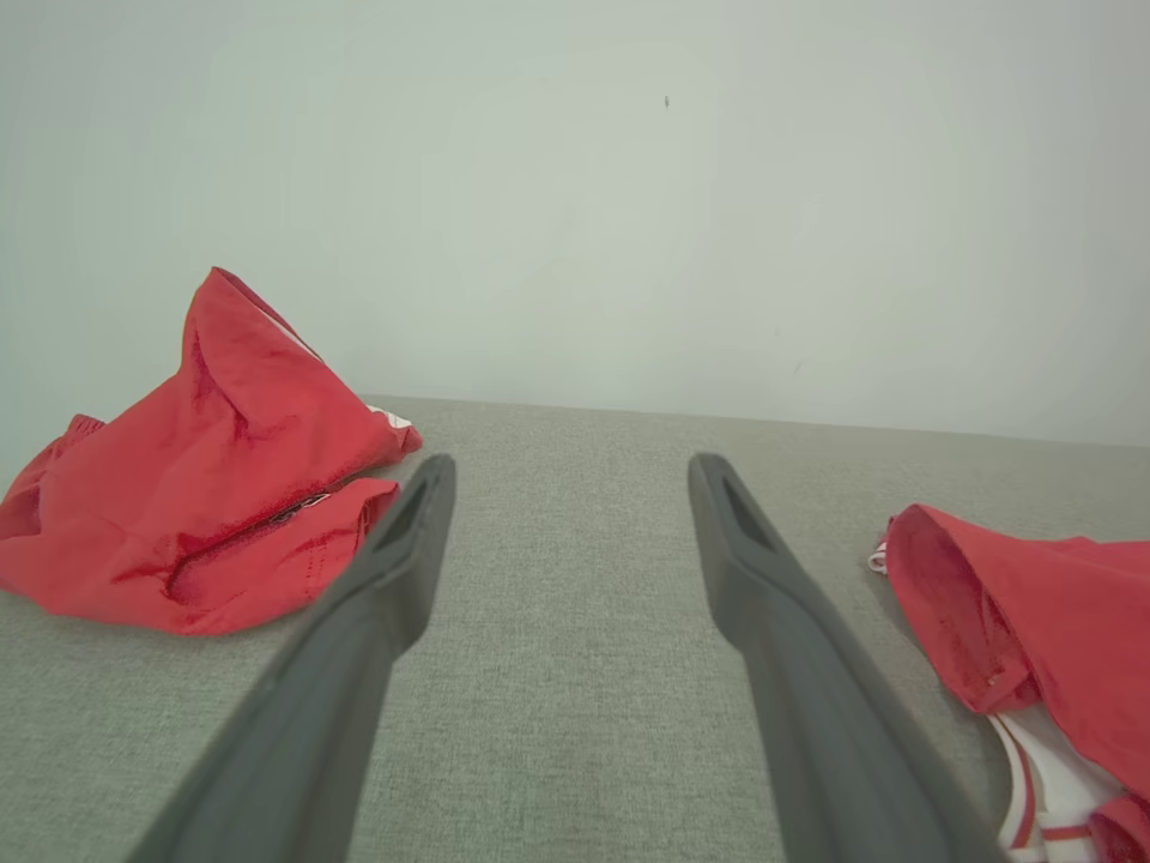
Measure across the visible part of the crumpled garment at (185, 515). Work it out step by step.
Real size: about 17.4 cm
Opposite edges: (97, 620), (319, 357)
Size in pixels = sqrt((319 - 97)^2 + (620 - 357)^2) = 344 px
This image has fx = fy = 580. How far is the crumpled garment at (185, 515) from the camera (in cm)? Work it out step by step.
Distance from the camera = focal length * real size / size in pixels = 580 * 17.4 / 344 = 29.3 cm
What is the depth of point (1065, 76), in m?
0.521
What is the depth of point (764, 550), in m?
0.085
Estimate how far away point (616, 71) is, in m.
0.523
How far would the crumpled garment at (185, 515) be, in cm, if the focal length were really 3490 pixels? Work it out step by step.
Distance from the camera = focal length * real size / size in pixels = 3490 * 17.4 / 344 = 176.5 cm
